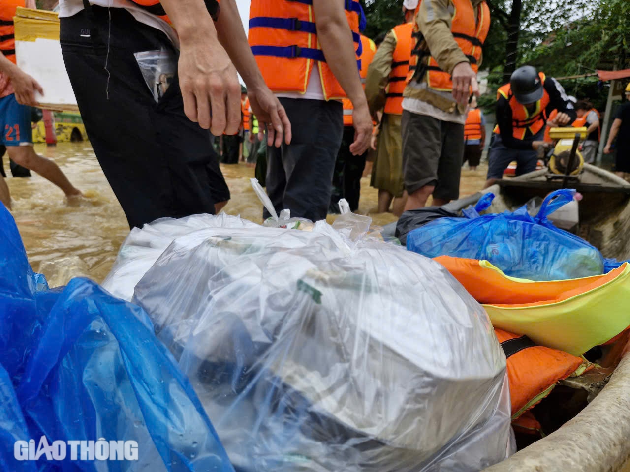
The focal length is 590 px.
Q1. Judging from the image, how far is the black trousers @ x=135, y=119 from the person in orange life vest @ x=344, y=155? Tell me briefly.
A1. About 6.0 feet, straight-line.

